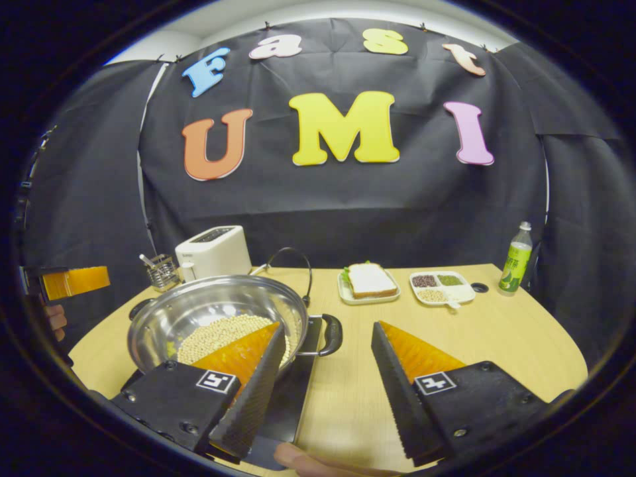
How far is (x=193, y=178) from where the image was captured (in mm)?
711

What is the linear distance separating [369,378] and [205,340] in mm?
262

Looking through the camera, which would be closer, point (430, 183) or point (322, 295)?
point (322, 295)

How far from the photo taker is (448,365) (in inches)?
2.82

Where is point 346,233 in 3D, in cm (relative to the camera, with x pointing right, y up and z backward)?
(9.7, 2.0, -73.2)

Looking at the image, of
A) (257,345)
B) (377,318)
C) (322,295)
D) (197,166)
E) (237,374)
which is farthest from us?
(197,166)

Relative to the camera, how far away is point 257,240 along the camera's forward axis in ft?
2.524

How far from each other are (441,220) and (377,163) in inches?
13.01

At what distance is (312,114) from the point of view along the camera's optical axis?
0.620 metres

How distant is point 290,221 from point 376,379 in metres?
0.606

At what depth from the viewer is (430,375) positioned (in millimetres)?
63

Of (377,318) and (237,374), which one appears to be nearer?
(237,374)

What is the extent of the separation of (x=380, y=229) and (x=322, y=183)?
265 millimetres

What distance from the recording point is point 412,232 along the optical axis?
71.1 centimetres

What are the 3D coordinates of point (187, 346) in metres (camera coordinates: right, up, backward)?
(-0.203, -0.184, -0.242)

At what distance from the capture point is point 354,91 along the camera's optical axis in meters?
0.577

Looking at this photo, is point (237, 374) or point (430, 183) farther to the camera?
point (430, 183)

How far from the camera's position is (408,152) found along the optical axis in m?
0.629

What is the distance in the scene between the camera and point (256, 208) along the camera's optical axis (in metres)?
0.736

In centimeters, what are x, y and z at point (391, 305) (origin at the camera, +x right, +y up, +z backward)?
(16.9, -17.5, -44.8)

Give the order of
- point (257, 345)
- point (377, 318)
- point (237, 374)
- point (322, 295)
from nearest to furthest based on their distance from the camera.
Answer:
point (237, 374) < point (257, 345) < point (377, 318) < point (322, 295)

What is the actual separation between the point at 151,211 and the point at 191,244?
549 mm

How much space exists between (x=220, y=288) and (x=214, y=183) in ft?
1.788
